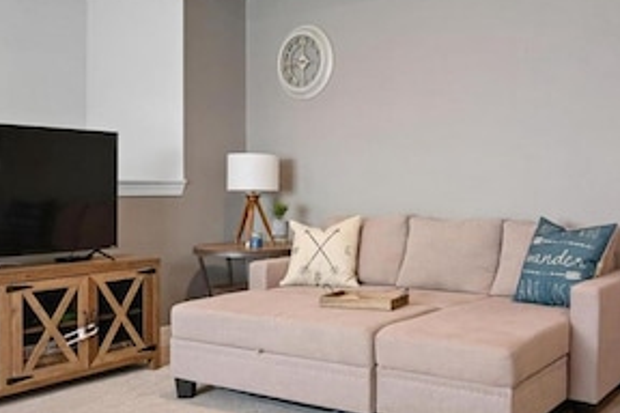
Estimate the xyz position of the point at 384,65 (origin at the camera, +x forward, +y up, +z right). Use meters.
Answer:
(4.64, 0.88, 0.47)

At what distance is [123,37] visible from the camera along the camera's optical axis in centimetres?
530

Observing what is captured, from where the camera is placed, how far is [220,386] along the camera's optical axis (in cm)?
358

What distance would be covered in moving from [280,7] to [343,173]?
1270 millimetres

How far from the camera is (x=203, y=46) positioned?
16.8 ft

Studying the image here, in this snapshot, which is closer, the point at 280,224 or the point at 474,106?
the point at 474,106

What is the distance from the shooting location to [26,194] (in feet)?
13.2

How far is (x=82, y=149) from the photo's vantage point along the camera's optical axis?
426 cm

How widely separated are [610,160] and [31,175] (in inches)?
116

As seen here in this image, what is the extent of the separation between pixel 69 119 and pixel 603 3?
365 cm

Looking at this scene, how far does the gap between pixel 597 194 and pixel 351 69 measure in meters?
1.82

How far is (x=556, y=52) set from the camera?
3.87 metres

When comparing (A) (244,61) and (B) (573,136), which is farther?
(A) (244,61)

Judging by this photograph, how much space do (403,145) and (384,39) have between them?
67cm

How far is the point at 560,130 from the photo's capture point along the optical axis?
3857 millimetres

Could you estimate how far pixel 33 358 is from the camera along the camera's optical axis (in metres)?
3.84

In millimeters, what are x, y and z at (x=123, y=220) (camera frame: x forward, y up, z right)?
(4787, -81, -1112)

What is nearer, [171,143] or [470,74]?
[470,74]

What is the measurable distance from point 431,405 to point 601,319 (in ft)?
2.70

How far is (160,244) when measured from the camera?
495 cm

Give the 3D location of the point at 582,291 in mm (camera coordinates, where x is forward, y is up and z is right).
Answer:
(3048, -359, 1145)
